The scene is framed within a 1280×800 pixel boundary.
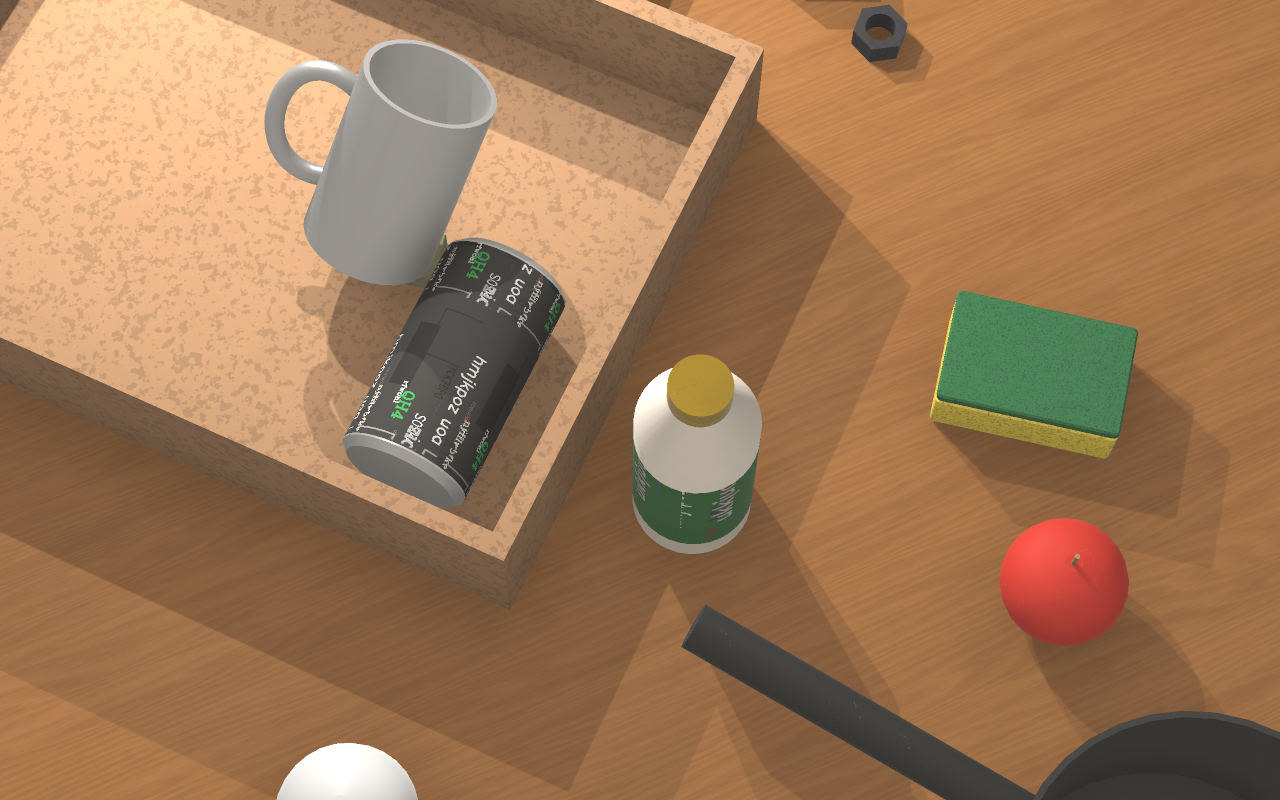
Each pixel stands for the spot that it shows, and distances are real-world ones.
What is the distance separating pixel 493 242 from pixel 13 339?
0.771 feet

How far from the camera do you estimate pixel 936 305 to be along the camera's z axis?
1307mm

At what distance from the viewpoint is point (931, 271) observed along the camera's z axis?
1314 mm

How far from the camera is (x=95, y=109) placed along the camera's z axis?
1343 millimetres

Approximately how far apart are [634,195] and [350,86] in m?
0.177

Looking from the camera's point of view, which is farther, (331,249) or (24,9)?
(24,9)

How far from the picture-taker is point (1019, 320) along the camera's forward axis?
1.267 metres

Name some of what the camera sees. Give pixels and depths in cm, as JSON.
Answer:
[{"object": "mug", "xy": [388, 156], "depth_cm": 120.8}, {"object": "sponge", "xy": [1034, 374], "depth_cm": 125.6}]

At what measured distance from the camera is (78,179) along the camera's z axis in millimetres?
1327

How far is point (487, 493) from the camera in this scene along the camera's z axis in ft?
4.143

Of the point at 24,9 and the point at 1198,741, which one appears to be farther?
the point at 24,9

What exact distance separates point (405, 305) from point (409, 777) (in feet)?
0.845

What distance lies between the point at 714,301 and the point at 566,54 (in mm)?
161

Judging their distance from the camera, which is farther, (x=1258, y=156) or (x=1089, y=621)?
(x=1258, y=156)

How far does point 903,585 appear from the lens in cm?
124.9

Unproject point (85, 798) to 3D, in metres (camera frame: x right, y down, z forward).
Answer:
(-0.263, 0.189, 1.206)

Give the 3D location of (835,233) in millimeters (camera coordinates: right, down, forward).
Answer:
(102, -87, 1322)

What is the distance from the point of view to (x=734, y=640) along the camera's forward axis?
111.1 centimetres
